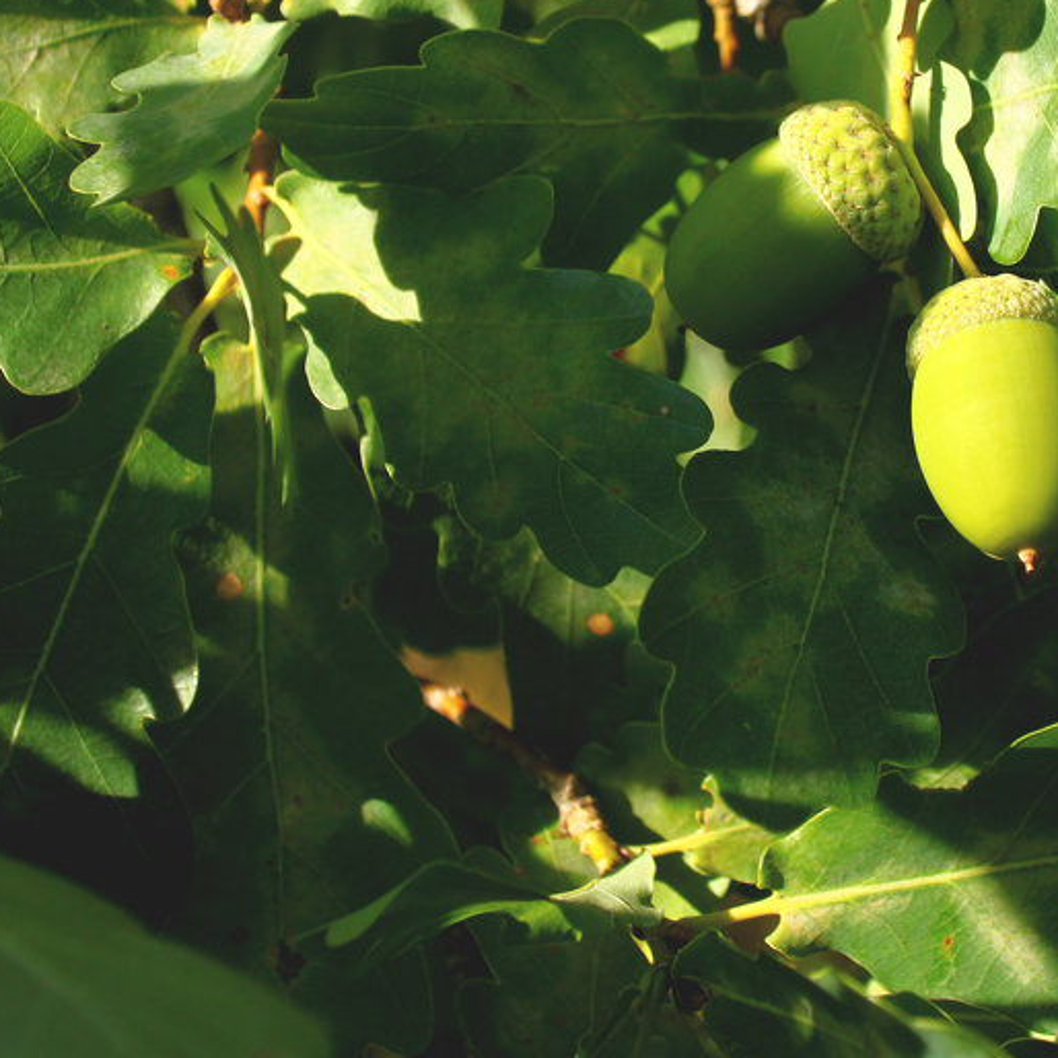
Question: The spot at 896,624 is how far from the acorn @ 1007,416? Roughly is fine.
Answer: 0.03 meters

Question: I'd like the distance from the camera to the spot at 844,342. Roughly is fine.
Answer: 0.22 meters

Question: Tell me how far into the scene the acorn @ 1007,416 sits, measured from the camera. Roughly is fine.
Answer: 0.19 meters

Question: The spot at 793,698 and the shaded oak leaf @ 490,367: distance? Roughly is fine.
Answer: 0.04 meters

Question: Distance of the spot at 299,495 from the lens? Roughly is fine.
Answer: 0.22 meters

